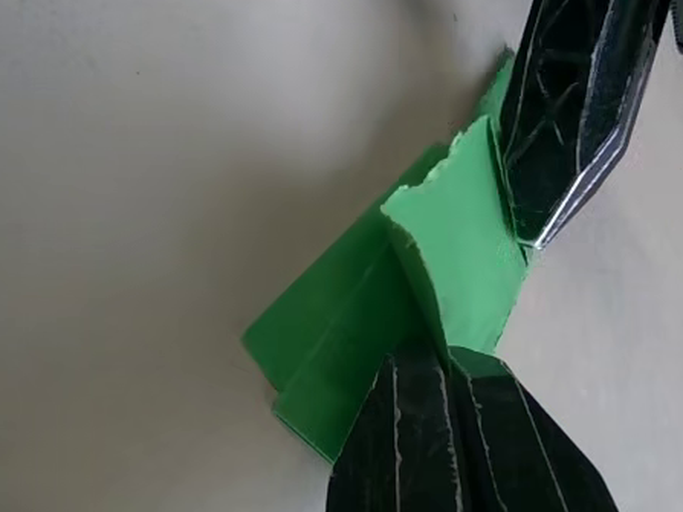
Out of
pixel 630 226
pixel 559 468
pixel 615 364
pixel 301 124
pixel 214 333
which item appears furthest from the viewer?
pixel 630 226

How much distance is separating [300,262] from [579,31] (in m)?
0.072

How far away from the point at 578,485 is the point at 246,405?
0.157ft

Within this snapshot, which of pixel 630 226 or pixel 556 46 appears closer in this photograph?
pixel 556 46

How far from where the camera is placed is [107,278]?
79 millimetres

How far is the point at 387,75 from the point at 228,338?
0.075 metres

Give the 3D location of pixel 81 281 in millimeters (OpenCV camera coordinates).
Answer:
(-32, 3, 77)

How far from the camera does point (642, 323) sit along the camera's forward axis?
0.197m

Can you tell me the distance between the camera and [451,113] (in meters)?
0.151

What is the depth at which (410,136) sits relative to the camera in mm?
136

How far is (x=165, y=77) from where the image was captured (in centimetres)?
9.5

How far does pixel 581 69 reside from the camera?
11.5cm

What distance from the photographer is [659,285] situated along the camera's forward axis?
217mm

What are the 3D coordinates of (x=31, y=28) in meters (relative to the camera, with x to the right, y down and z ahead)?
(-0.040, -0.029, 0.082)

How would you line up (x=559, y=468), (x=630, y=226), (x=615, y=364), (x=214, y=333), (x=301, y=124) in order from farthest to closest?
(x=630, y=226) → (x=615, y=364) → (x=301, y=124) → (x=214, y=333) → (x=559, y=468)

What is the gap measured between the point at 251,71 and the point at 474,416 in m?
0.071

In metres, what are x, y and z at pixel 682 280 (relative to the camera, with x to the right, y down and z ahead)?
(0.142, 0.010, 0.237)

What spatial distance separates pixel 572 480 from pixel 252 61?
0.280 ft

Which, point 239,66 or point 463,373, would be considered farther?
point 239,66

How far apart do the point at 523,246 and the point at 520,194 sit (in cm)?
1.3

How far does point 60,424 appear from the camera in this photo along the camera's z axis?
0.070 m

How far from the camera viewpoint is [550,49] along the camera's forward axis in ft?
0.389

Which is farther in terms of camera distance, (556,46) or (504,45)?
(504,45)
